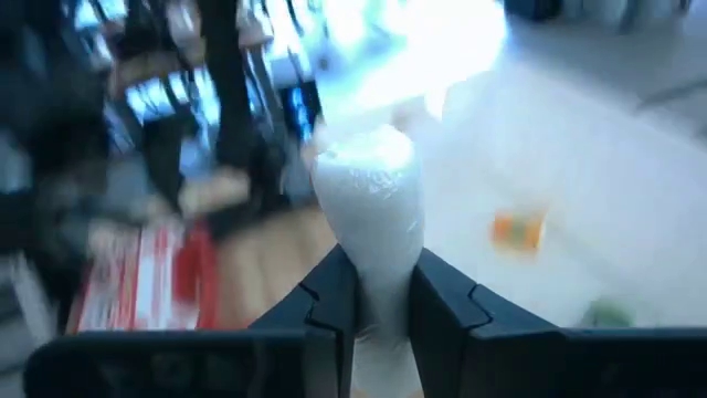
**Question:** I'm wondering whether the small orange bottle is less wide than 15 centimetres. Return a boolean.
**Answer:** True

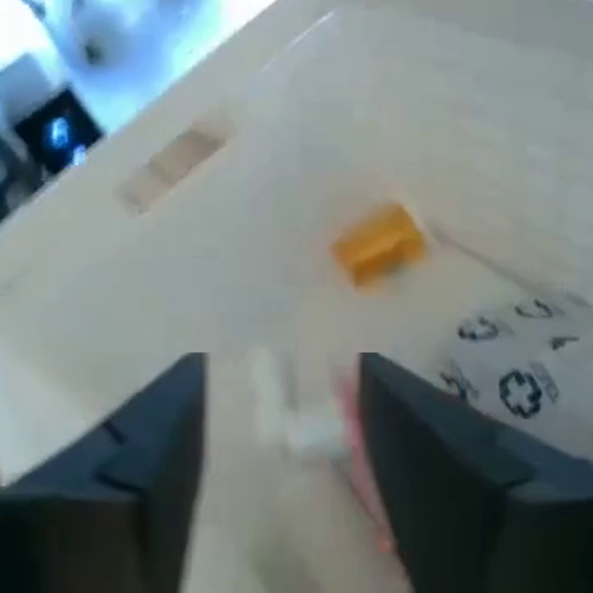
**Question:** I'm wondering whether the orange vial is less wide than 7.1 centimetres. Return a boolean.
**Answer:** True

